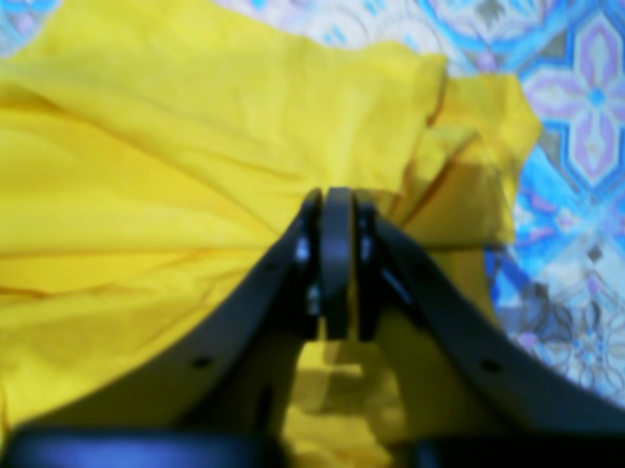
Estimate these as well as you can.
| the spot at (480, 279) camera range | 7.0 inches |
| viewer distance to the spot at (313, 23) | 7.5 inches |
| camera depth of the spot at (15, 44) | 7.8 inches |
